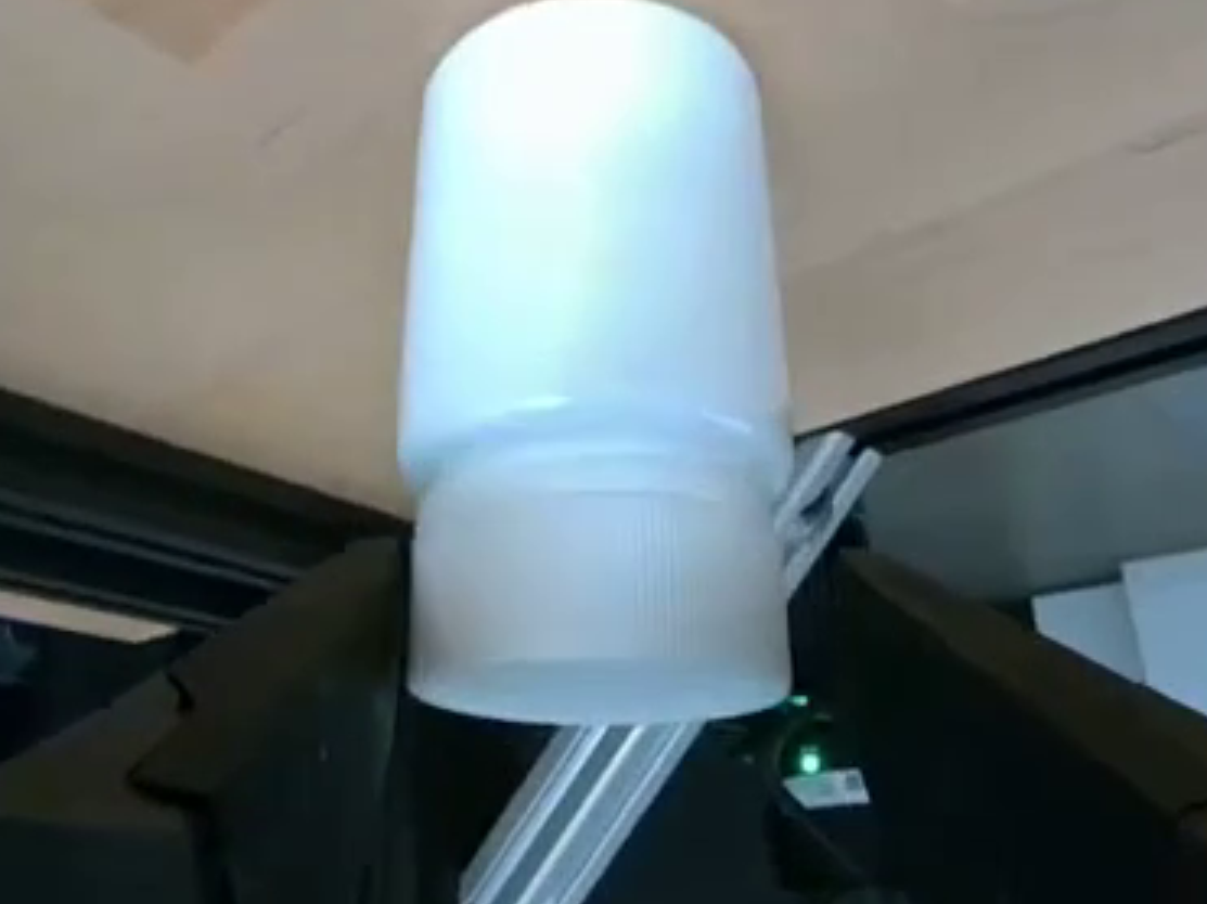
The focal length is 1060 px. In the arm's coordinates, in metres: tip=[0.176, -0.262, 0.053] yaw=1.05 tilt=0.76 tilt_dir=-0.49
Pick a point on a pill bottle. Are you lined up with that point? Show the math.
Pill bottle: pixel (593, 359)
Going straight down, the gripper lands at: (632, 602)
Gap right in the image ≈ -0.004 m
Gap up in the image ≈ 0.022 m
Image right, in the arm's axes = (cos(yaw), sin(yaw)) = (cos(1.05), sin(1.05)) = (0.498, 0.867)
Image up, in the arm's axes = (-sin(yaw), cos(yaw)) = (-0.867, 0.498)
Move = gap right * image right + gap up * image up = -0.004 * (0.498, 0.867) + 0.022 * (-0.867, 0.498) = (-0.021, 0.007) m
Goal = tip + move = (0.176, -0.262) + (-0.021, 0.007) = (0.155, -0.255) m
Distance to move = sqrt((-0.021)^2 + 0.007^2) = 0.022 m
Lined up (within 0.02 m)? 0.022 >= 0.02, so no
